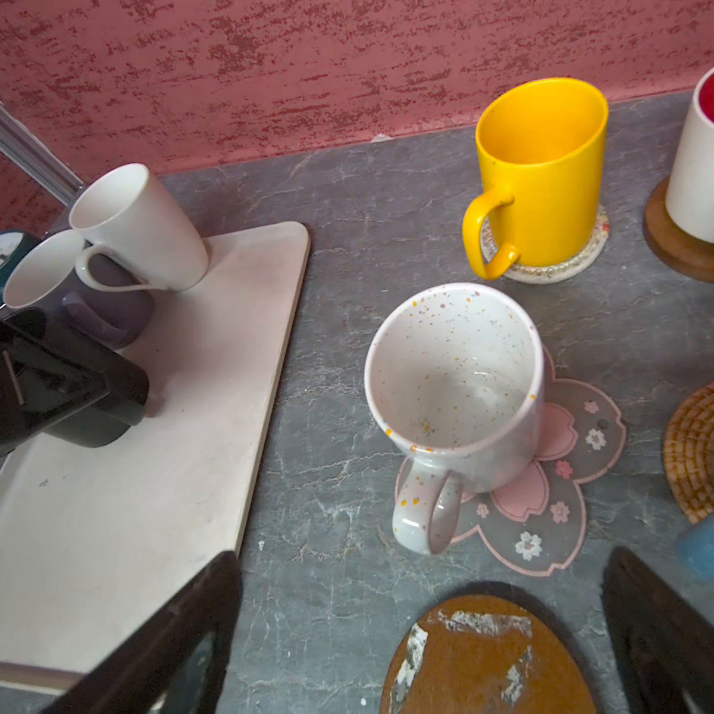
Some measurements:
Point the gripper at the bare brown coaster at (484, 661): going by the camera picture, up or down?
down
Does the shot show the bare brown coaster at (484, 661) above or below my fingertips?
below
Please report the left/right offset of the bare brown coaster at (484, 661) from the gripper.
3.7 cm to the right
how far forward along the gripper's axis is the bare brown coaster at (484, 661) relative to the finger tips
~5.4 cm
